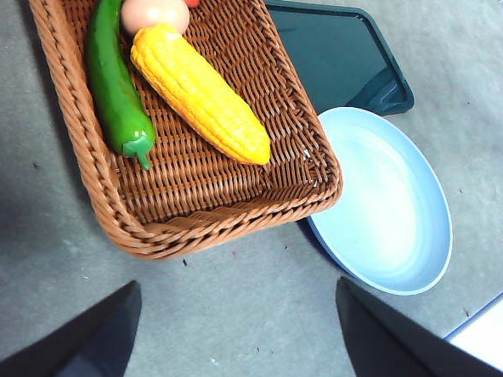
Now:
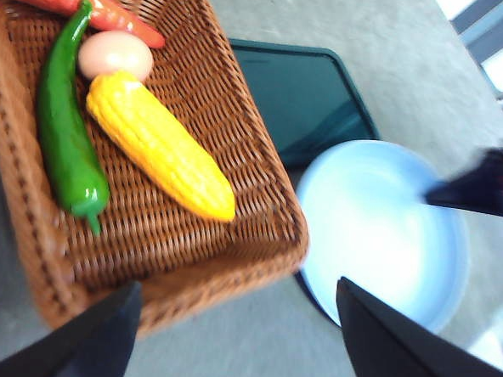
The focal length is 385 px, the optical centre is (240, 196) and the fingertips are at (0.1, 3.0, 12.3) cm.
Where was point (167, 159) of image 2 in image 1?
[206, 105]
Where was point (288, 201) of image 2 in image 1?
[321, 147]
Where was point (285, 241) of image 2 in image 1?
[318, 184]
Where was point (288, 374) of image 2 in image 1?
[323, 310]
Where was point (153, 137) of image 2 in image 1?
[193, 83]
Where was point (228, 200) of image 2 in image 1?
[263, 145]
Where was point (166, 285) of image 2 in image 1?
[209, 217]
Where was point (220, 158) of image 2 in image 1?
[254, 109]
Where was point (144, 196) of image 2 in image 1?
[185, 144]
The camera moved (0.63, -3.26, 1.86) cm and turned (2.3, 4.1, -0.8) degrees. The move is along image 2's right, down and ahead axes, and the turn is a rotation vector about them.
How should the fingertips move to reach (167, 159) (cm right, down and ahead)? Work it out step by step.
Match in image 1: (206, 105)
Lens distortion: small
With the camera's turn undone = (206, 105) rotated by (-2.3, -4.1, 0.8) degrees = (180, 120)
Disparity in y = 120 − 159 = -39 px
Pixels from centre = 120 − 196 = -76 px
Depth = (focal length × move down − pixels from centre × move ahead) / disparity = (385 × (-3.26) − (-76) × 1.86) / (-39) = (-1255.1 − (-141.36)) / (-39) = -1113.74 / (-39) = 28.6 cm
Right of the camera = (x − centre x) × depth / focal length = (167 − 240) × 28.6 / 385 = -5.4 cm
Down from the camera = (y − centre y) × depth / focal length = (159 − 196) × 28.6 / 385 = -2.7 cm
From the fingertips = (right, down, depth) − fingertips = (-5.4, -2.7, 28.6) − (0.1, 3.0, 12.3) = (-5.5, -5.7, 16.3) cm
Between the fingers? no
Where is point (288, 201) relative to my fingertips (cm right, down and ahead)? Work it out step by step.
Match in image 1: (321, 147)
Lens distortion: small
With the camera's turn undone = (321, 147) rotated by (-2.3, -4.1, 0.8) degrees = (293, 164)
Disparity in y = 164 − 201 = -37 px
Pixels from centre = 164 − 196 = -32 px
Depth = (focal length × move down − pixels from centre × move ahead) / disparity = (385 × (-3.26) − (-32) × 1.86) / (-37) = (-1255.1 − (-59.52)) / (-37) = -1195.58 / (-37) = 32.3 cm
Right of the camera = (x − centre x) × depth / focal length = (288 − 240) × 32.3 / 385 = 4.0 cm
Down from the camera = (y − centre y) × depth / focal length = (201 − 196) × 32.3 / 385 = 0.4 cm
From the fingertips = (right, down, depth) − fingertips = (4.0, 0.4, 32.3) − (0.1, 3.0, 12.3) = (3.9, -2.6, 20.0) cm
Between the fingers? no
